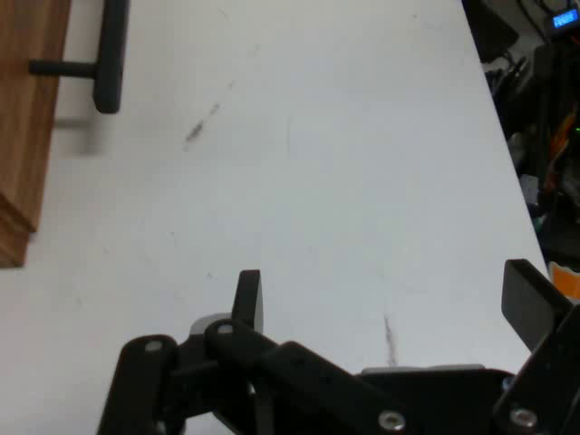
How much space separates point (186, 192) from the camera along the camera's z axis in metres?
0.39

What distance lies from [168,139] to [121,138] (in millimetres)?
33

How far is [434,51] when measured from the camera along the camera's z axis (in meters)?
0.46

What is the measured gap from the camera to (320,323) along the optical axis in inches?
14.03

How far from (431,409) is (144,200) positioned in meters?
0.31

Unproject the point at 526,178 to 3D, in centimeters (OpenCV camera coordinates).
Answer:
(31.5, -5.1, 73.6)

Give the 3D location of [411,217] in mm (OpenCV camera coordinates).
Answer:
(87, 1, 394)

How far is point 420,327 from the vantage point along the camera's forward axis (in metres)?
0.36

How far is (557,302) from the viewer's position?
150mm

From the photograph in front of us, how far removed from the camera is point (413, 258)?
381 millimetres

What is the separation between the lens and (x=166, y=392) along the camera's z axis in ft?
0.40

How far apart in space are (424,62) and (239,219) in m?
0.21

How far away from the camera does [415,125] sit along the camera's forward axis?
42.7 centimetres

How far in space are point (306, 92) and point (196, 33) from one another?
10.3 cm

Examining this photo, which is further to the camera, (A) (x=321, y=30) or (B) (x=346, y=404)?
(A) (x=321, y=30)

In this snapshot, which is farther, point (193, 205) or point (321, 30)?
point (321, 30)

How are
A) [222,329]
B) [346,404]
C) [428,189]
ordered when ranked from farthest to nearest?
[428,189] > [222,329] > [346,404]

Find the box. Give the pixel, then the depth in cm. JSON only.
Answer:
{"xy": [28, 117], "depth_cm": 33.9}
